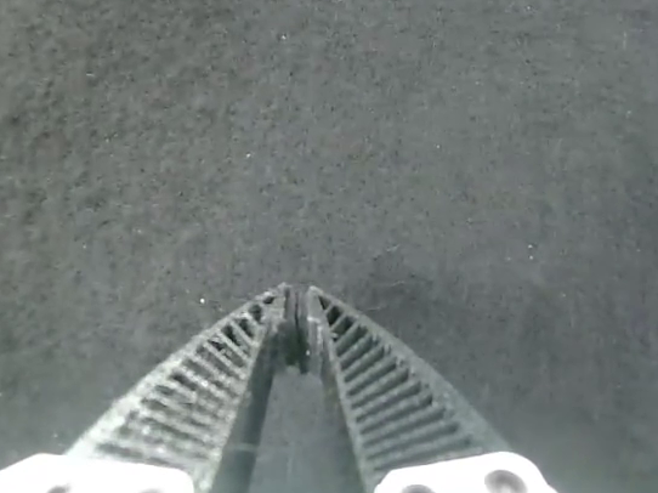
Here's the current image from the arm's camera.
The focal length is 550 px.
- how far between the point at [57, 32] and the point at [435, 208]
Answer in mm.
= 134
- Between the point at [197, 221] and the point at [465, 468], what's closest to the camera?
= point at [465, 468]
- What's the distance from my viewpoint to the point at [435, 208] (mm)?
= 170
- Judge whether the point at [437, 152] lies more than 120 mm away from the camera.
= yes
